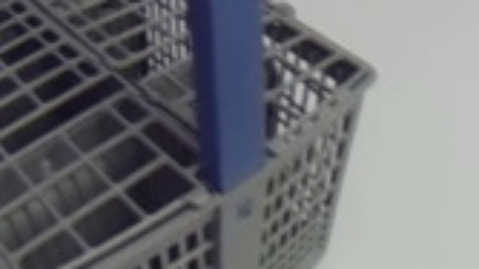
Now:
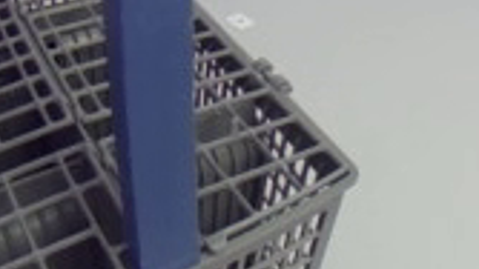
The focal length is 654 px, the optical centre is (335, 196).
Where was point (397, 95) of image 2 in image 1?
[381, 60]
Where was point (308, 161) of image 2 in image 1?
moved
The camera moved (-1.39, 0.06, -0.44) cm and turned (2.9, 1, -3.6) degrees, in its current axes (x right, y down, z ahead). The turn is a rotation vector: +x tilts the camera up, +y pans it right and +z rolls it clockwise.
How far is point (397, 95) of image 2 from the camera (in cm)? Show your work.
Match in image 1: (381, 60)
Lens distortion: small
With the camera's turn undone = (381, 60) rotated by (-2.9, -1, 3.6) degrees = (377, 97)
Disparity in x = 377 - 397 = -20 px
Pixels from centre = 377 - 335 = 42 px
Depth = (focal length * move right - pixels from centre * move ahead) / disparity = (654 * (-1.39) - 42 * (-0.44)) / (-20) = (-909.06 - (-18.48)) / (-20) = -890.58 / (-20) = 44.5 cm
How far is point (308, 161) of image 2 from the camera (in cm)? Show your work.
Match in image 1: it moved, so can't triangulate
Depth by eye ~ 21.7 cm
